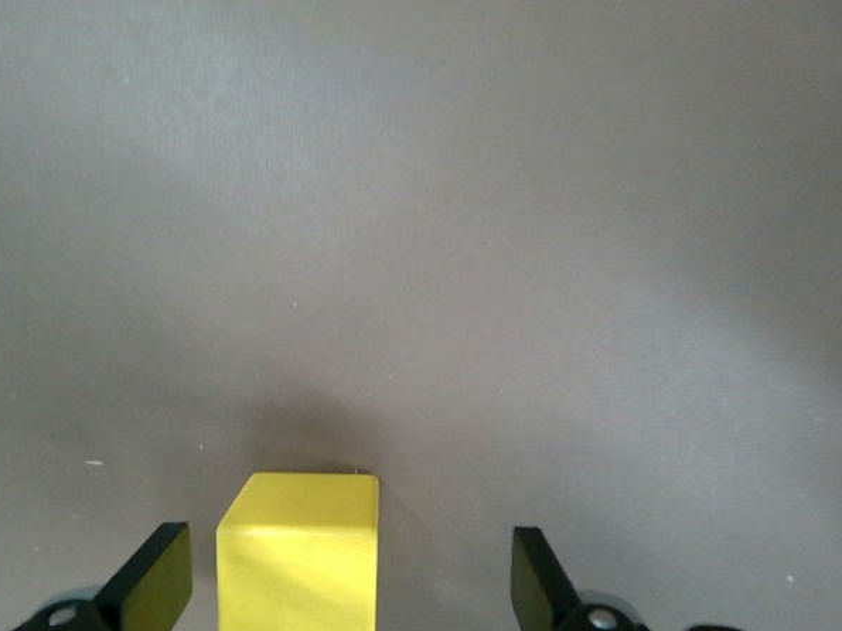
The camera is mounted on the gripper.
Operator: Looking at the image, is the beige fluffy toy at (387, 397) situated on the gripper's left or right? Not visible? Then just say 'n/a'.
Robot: n/a
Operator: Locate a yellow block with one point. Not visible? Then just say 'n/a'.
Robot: (297, 572)
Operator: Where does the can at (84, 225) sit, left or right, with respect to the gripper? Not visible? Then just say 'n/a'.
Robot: n/a
